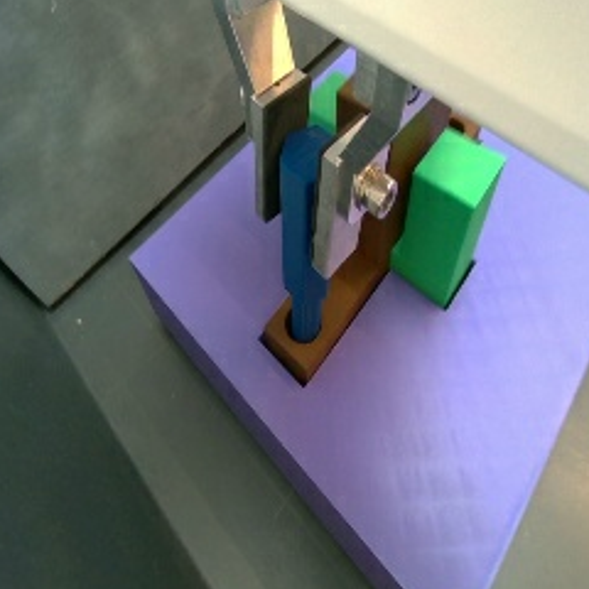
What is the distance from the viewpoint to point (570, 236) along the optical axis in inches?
8.79

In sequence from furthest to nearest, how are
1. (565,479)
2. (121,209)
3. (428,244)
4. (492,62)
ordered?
1. (121,209)
2. (565,479)
3. (428,244)
4. (492,62)

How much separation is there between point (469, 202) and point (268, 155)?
9.0cm

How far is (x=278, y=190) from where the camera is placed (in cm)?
15.0

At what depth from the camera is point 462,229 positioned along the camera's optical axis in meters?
0.17

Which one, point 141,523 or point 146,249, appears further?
point 146,249

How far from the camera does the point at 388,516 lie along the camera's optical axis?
0.16 metres

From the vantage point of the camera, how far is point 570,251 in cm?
21.9

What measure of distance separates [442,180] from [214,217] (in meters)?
0.14

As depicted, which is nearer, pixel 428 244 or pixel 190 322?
pixel 428 244

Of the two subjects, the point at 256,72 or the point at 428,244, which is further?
the point at 428,244

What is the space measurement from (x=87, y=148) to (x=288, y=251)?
0.24 meters

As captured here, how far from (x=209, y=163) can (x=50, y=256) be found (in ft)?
0.49

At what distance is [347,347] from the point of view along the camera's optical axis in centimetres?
20.2

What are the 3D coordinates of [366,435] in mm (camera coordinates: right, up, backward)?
(34, -50, -180)

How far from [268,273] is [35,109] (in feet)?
0.72

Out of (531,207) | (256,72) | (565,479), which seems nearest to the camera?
(256,72)

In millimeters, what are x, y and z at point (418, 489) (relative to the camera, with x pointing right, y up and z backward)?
(54, -64, -168)

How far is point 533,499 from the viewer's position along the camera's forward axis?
21.2 centimetres

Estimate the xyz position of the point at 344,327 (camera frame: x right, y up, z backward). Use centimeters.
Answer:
(2.7, -1.3, -20.7)

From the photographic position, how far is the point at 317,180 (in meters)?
0.12

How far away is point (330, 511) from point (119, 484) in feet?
0.39

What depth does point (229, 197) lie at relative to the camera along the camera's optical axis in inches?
10.27
